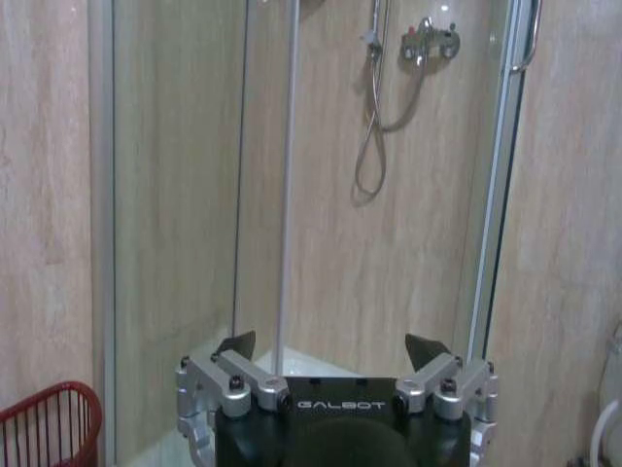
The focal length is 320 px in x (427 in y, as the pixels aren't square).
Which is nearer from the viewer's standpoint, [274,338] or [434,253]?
[434,253]

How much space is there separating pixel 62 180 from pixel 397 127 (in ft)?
3.426

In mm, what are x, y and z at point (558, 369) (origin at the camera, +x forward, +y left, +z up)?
(1048, -814, -332)

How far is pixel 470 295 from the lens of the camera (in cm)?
77.1

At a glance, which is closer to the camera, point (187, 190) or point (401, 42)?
point (187, 190)

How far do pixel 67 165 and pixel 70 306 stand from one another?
232 millimetres

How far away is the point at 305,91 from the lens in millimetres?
1362

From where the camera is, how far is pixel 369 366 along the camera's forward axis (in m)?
1.292

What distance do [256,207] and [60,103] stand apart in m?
0.670

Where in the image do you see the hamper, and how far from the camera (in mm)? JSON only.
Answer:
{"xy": [49, 423], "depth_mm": 678}

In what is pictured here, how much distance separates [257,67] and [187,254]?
584mm

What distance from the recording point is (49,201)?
2.146 feet

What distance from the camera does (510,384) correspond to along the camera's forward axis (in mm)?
1104

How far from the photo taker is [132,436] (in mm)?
796

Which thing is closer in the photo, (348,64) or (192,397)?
(192,397)

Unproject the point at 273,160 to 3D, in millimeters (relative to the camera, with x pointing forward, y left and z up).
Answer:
(1319, 167, 237)

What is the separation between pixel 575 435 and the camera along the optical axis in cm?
103.5

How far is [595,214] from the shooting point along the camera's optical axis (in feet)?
3.285
